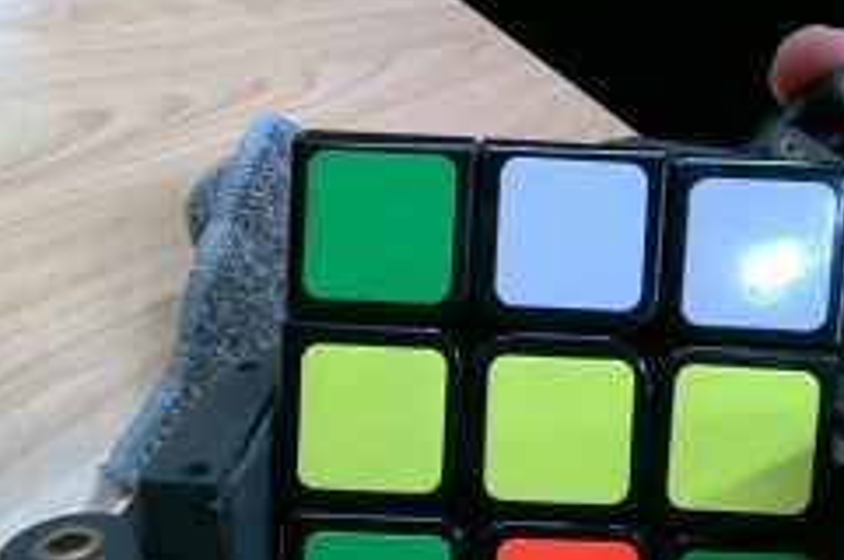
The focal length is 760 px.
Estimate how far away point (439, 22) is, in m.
0.48
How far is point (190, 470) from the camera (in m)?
0.07
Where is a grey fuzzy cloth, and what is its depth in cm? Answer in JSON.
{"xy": [229, 320], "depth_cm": 19.9}
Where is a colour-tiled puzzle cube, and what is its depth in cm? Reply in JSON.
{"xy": [562, 341], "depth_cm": 8.3}
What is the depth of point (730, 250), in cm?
8.0
